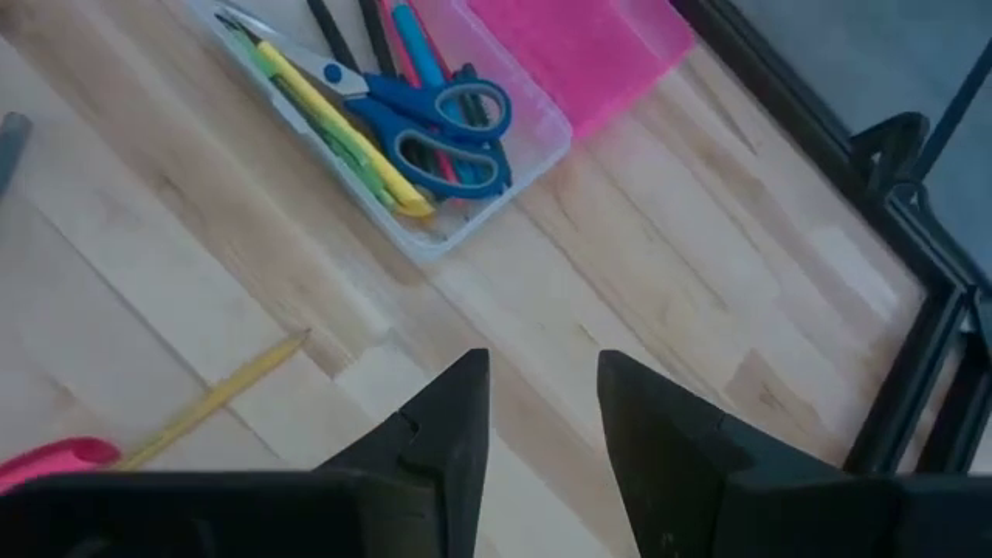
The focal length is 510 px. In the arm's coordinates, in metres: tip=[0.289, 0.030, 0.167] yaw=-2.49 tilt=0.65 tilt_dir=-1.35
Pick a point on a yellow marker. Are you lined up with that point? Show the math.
Yellow marker: at (276, 355)
Going straight down, the gripper lands at: (414, 385)
Error right in the picture ≈ -0.073 m
Error up in the picture ≈ 0.015 m
Picture right, in the arm's axes = (cos(yaw), sin(yaw)) = (cos(-2.49), sin(-2.49)) = (-0.795, -0.606)
Picture up, in the arm's axes = (-sin(yaw), cos(yaw)) = (0.606, -0.795)
Move = error right × picture right + error up × picture up = -0.073 × (-0.795, -0.606) + 0.015 × (0.606, -0.795) = (0.067, 0.032) m
Goal = tip + move = (0.289, 0.030) + (0.067, 0.032) = (0.356, 0.062) m
Length of the move = √(0.067² + 0.032²) = 0.074 m
Lined up (within 0.02 m)? 0.074 ≥ 0.02, so no
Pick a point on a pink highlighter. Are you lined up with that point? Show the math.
Pink highlighter: at (73, 454)
Going straight down, the gripper lands at: (414, 385)
Error right in the picture ≈ -0.153 m
Error up in the picture ≈ -0.032 m
Picture right, in the arm's axes = (cos(yaw), sin(yaw)) = (cos(-2.49), sin(-2.49)) = (-0.795, -0.606)
Picture up, in the arm's axes = (-sin(yaw), cos(yaw)) = (0.606, -0.795)
Move = error right × picture right + error up × picture up = -0.153 × (-0.795, -0.606) + (-0.032) × (0.606, -0.795) = (0.102, 0.118) m
Goal = tip + move = (0.289, 0.030) + (0.102, 0.118) = (0.391, 0.148) m
Length of the move = √(0.102² + 0.118²) = 0.156 m
Lined up (within 0.02 m)? 0.156 ≥ 0.02, so no
